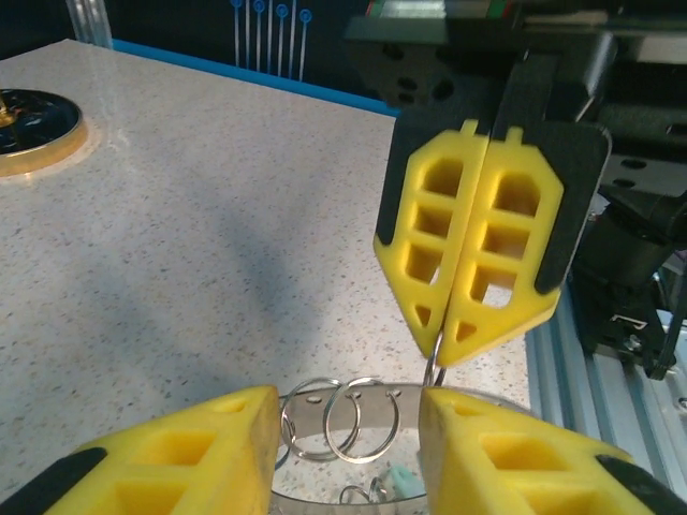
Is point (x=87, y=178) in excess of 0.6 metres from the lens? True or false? false
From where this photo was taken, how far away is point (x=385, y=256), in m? 0.118 metres
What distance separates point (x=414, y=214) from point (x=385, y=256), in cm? 1.5 centimetres
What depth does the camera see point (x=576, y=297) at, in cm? 36.2 centimetres
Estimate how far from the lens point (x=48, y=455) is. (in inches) 8.7 inches
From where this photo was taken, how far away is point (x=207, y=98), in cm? 56.5 centimetres
